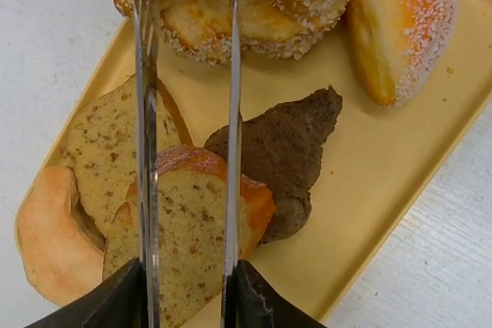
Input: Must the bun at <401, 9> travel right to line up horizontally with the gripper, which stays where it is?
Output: no
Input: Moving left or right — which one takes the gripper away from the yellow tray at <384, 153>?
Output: left
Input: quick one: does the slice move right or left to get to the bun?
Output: right
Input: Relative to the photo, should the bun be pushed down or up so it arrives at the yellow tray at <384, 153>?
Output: down
